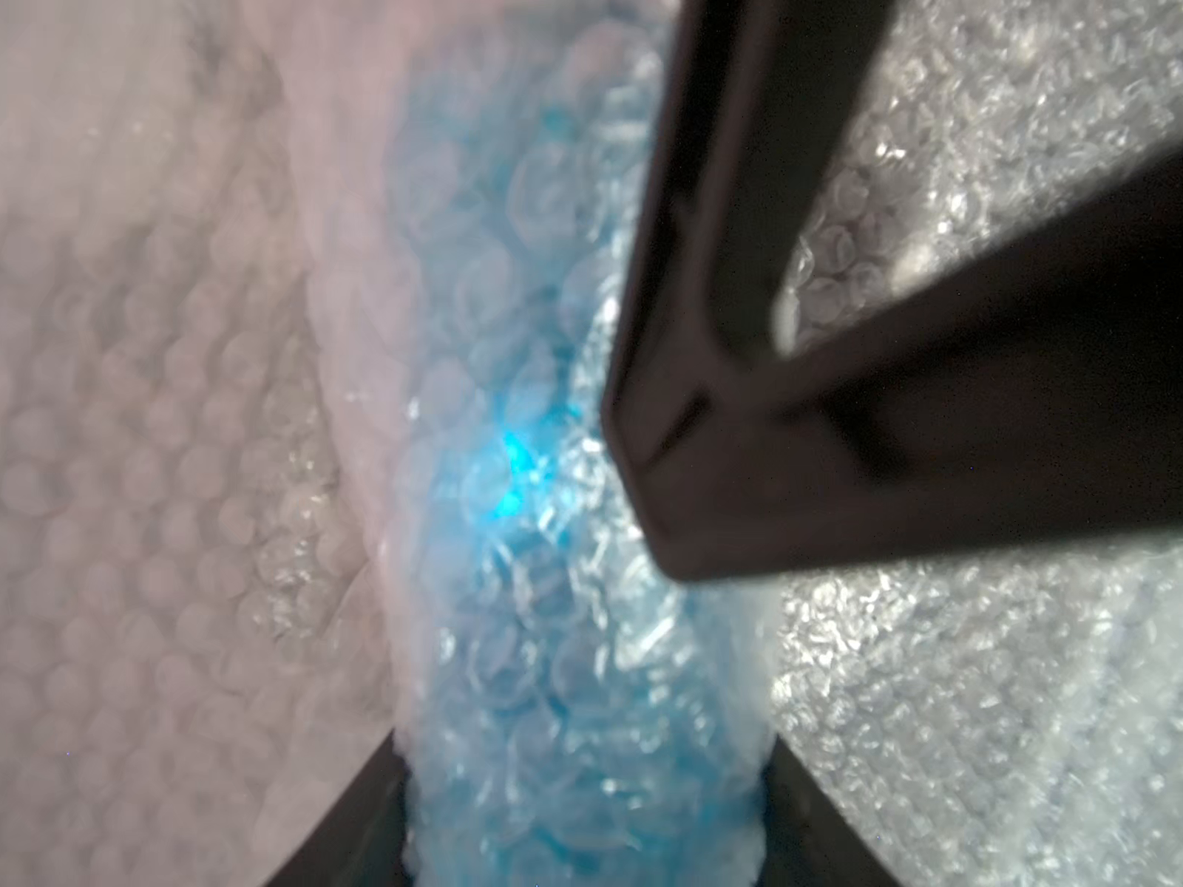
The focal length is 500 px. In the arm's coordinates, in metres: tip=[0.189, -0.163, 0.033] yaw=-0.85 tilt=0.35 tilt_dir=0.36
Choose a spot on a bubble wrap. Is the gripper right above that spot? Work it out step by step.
Bubble wrap: pixel (137, 670)
Where the gripper would land: (571, 658)
Offset right in the image ≈ -0.091 m
Offset up in the image ≈ 0.005 m, ignoring height (the point only appears below the landing spot because of the viewpoint)
Image right, in the arm's axes = (cos(yaw), sin(yaw)) = (cos(-0.85), sin(-0.85)) = (0.660, -0.751)
Image up, in the arm's axes = (-sin(yaw), cos(yaw)) = (0.751, 0.660)
Move = offset right × image right + offset up × image up = -0.091 × (0.660, -0.751) + 0.005 × (0.751, 0.660) = (-0.056, 0.072) m
New position = tip + move = (0.189, -0.163) + (-0.056, 0.072) = (0.133, -0.091) m
Distance to move = √((-0.056)² + 0.072²) = 0.091 m
Lined up (within 0.02 m)? 0.091 ≥ 0.02, so no
